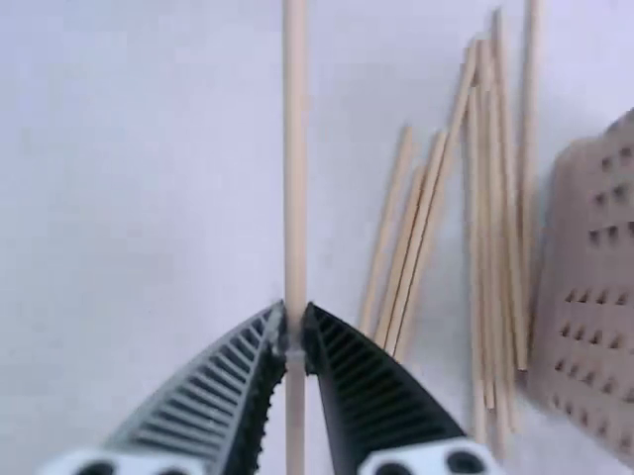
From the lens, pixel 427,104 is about 23.8 centimeters away.
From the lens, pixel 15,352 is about 27.1 centimeters away.
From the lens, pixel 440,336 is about 23.5 centimeters away.
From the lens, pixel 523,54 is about 23.0 centimeters away.
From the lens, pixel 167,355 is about 25.7 centimeters away.
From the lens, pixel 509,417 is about 23.1 centimeters away.
